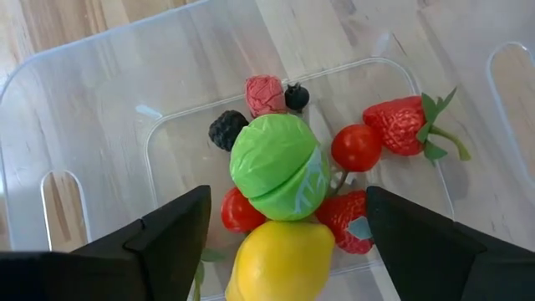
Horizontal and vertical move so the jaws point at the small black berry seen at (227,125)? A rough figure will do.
0.03 m to the left, then 0.02 m up
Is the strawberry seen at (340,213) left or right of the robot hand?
Right
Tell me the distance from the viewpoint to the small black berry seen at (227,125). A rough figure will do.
0.14 m
